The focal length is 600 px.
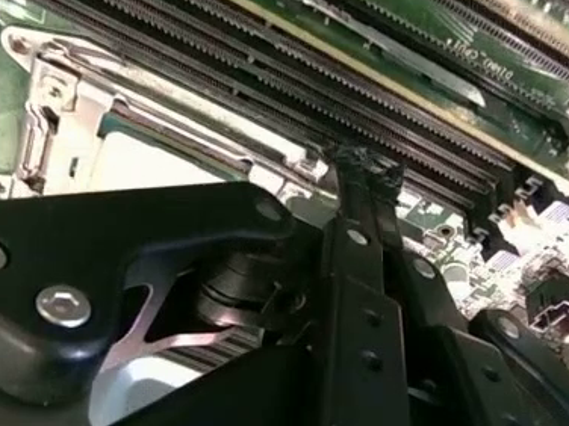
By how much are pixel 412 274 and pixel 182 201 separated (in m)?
0.047

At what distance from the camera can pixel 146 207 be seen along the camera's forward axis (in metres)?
0.099

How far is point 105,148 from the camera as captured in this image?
6.51 inches

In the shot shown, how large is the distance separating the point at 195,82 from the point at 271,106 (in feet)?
0.064

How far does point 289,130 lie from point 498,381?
0.296ft

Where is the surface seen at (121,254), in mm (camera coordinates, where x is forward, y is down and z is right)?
(86, 6, -23)

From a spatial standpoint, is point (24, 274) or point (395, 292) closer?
point (24, 274)

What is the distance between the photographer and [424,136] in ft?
0.496

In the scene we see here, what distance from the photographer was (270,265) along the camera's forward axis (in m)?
0.109

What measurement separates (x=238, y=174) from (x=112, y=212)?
75 millimetres

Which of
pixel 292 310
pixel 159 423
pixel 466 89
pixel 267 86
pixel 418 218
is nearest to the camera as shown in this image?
pixel 159 423

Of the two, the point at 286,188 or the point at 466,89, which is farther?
the point at 286,188

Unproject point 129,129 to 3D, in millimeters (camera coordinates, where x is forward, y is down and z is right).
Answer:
(162, -22, -41)

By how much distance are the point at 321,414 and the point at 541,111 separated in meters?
0.104

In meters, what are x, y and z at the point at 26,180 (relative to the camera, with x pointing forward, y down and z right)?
(0.182, -0.010, -0.077)

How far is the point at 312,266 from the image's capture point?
11.4cm

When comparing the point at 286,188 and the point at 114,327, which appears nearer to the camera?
the point at 114,327

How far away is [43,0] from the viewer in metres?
0.142

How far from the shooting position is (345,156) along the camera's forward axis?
15.2 centimetres

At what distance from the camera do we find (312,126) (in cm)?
15.4

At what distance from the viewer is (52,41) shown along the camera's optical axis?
0.498 ft

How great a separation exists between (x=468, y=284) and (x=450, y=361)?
9.5cm

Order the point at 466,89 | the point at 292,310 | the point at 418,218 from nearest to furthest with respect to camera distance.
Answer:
1. the point at 292,310
2. the point at 466,89
3. the point at 418,218
